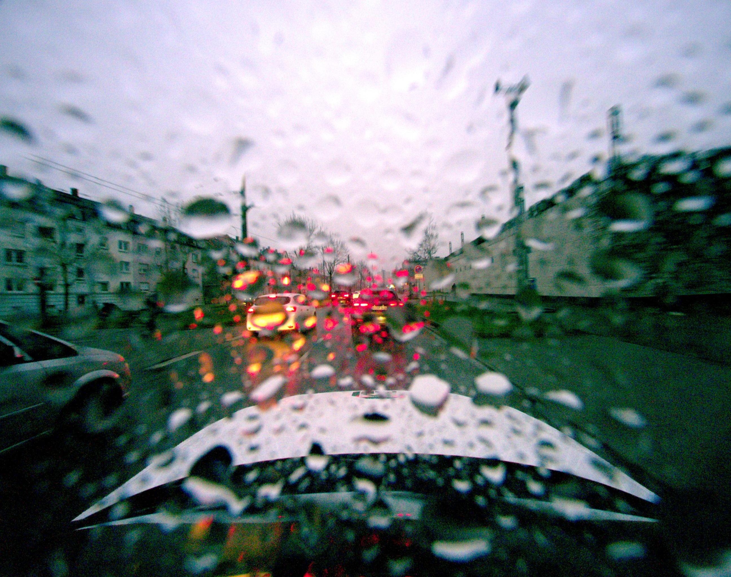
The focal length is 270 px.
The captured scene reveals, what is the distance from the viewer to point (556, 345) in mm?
6091

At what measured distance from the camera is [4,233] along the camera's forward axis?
28.6 metres

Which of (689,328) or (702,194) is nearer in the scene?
(689,328)

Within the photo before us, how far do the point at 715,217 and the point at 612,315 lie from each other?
25.5 ft

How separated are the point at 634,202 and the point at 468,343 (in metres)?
11.5

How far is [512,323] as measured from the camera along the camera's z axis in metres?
8.53

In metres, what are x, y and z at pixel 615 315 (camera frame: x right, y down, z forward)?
(8.58, 1.00, 9.58)

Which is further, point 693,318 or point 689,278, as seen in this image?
point 689,278

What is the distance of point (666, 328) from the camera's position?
6.88 metres

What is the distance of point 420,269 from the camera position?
1948 centimetres

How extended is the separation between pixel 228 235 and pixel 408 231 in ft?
38.9

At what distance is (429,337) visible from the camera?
8.38 metres

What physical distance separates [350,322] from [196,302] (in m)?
59.2

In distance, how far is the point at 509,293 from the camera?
2328 cm

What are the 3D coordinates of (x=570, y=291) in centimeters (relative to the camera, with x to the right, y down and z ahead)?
(1129, 26, 1545)

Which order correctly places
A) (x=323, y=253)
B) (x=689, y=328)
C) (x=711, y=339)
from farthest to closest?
1. (x=323, y=253)
2. (x=689, y=328)
3. (x=711, y=339)

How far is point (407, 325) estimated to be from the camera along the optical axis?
8429 millimetres

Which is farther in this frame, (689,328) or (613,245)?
(613,245)

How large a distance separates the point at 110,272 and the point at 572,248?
54.3 meters

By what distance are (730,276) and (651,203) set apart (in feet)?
14.7

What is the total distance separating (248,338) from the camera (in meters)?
8.61

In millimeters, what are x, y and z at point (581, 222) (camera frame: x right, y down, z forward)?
(11003, -3335, 14294)

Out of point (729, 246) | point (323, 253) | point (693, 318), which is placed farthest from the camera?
point (323, 253)
